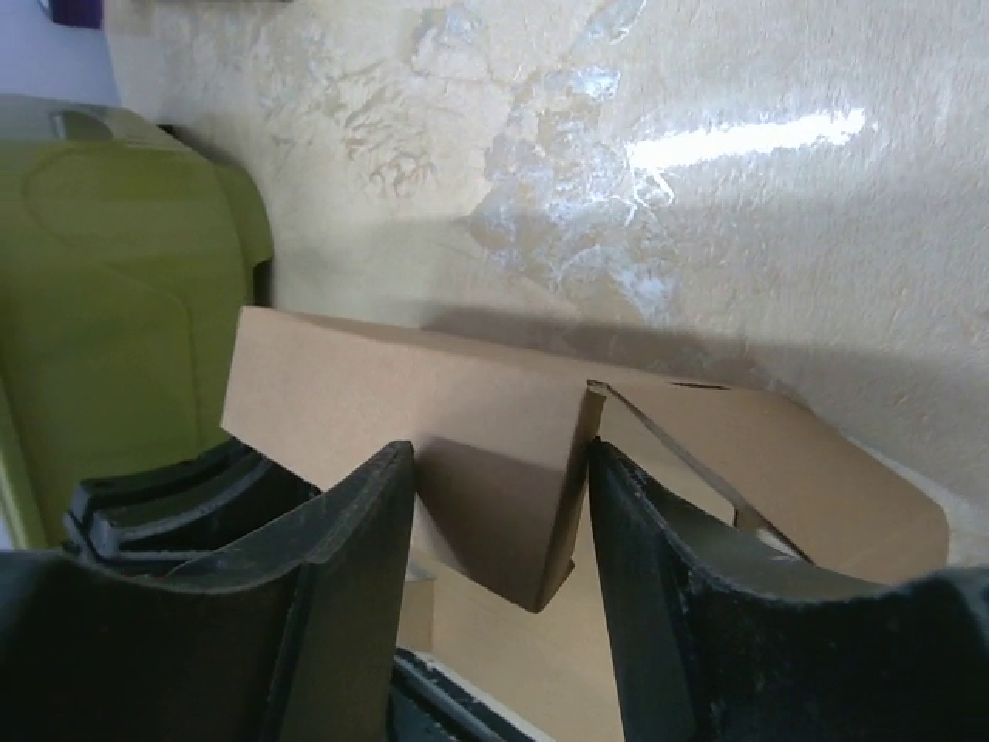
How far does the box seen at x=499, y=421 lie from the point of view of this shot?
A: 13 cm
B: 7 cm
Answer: A
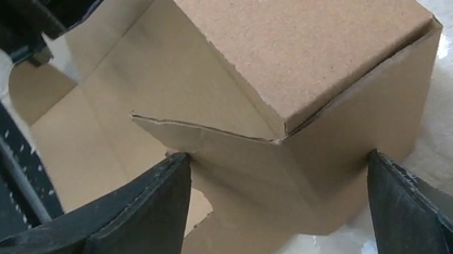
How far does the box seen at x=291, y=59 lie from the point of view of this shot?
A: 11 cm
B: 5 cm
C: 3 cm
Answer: A
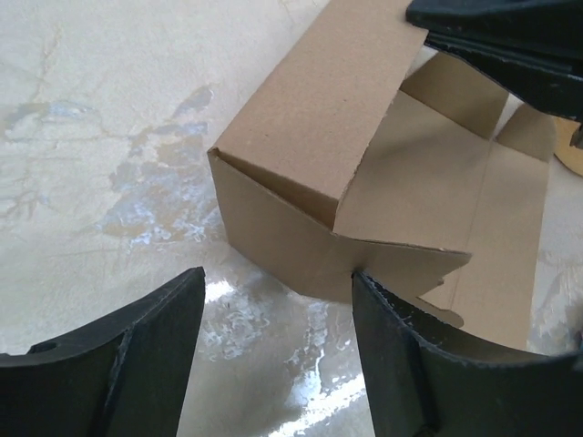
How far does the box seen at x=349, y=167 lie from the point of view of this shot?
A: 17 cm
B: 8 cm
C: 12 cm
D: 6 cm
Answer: C
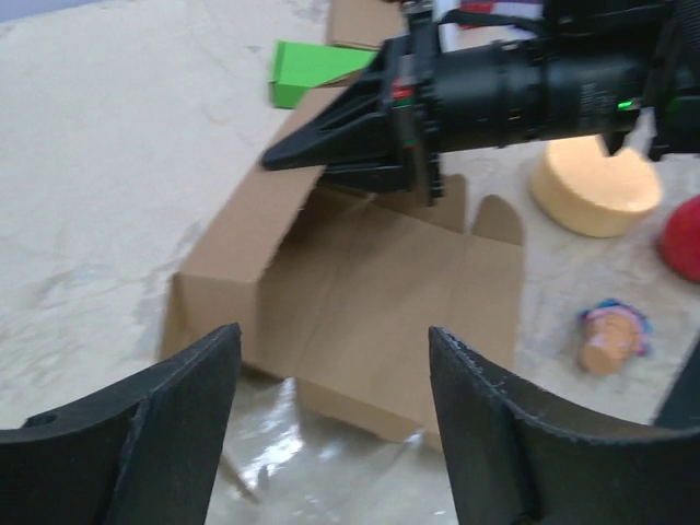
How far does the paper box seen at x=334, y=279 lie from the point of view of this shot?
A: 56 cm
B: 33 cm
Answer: B
